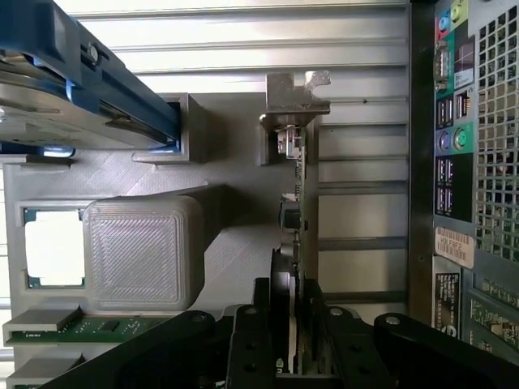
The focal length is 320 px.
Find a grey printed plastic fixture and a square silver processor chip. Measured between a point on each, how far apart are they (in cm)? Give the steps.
Grey printed plastic fixture: pixel (231, 243), depth: about 21.7 cm
Square silver processor chip: pixel (52, 247), depth: about 20.4 cm
Gap across the image: about 11.5 cm
Depth gap = 21.7 - 20.4 = 1.3 cm
Total distance = sqrt(gap across the image^2 + depth gap^2) = sqrt(11.5^2 + 1.3^2) = 11.6 cm
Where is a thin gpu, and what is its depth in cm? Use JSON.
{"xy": [293, 219], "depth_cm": 14.4}
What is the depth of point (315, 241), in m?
0.221
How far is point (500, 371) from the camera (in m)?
0.076
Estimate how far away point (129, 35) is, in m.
0.220
